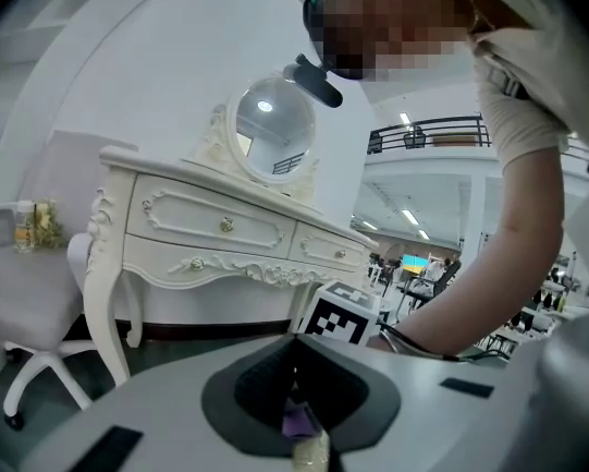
Estimate the camera's range to the surface at <392, 133>. A rough figure will do.
308 cm
Could you check if the surface at <395, 126> is closer to the camera than 190 cm?
Nope
Depth check: is the surface at <172, 128> in front of the surface at <194, 171> from the camera's point of view?
Nope
Is the surface at <233, 157> out past 100 cm from the camera?
Nope
checking depth order, the surface at <347, 329> or the surface at <304, 273> nearer the camera?
The surface at <347, 329>
